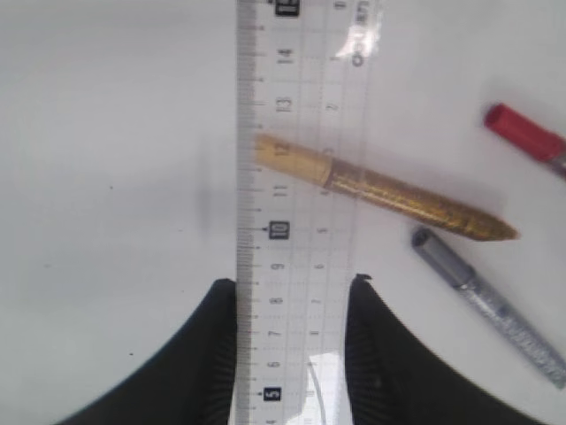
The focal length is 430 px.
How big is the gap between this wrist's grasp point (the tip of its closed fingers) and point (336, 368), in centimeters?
2.2

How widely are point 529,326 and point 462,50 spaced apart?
0.468ft

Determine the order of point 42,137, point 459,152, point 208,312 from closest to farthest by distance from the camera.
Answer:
point 208,312 → point 42,137 → point 459,152

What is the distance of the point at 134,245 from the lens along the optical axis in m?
0.20

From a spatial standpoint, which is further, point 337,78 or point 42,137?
point 42,137

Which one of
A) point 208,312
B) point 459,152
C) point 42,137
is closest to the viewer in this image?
point 208,312

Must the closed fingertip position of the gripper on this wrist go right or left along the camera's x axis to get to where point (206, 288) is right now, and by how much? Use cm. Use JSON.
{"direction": "left", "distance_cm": 3.8}

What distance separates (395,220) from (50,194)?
153 millimetres

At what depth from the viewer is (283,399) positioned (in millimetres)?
126

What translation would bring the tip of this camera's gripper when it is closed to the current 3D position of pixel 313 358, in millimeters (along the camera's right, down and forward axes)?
(6, 13, 3)

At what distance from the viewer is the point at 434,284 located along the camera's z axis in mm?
220

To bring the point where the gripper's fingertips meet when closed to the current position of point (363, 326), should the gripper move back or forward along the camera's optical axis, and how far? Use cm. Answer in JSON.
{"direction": "back", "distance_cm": 2.8}

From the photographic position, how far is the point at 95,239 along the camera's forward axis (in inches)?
7.53

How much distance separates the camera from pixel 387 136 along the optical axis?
0.20 meters

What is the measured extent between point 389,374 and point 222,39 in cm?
14.4

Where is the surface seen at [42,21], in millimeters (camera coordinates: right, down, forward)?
(-91, -67, 166)

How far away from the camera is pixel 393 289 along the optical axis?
8.57 inches

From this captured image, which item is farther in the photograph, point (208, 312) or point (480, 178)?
point (480, 178)

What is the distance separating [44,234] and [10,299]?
0.04m

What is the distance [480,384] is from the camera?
0.24m

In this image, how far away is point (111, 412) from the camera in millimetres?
63

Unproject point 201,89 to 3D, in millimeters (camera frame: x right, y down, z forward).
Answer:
(-34, -45, 180)

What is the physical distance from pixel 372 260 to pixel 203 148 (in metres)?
0.10

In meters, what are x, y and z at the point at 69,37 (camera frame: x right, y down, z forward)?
(-0.082, -0.061, 0.168)

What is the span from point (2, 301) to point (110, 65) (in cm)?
11.5

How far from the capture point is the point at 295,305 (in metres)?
0.12

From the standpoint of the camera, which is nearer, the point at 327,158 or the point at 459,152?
the point at 327,158
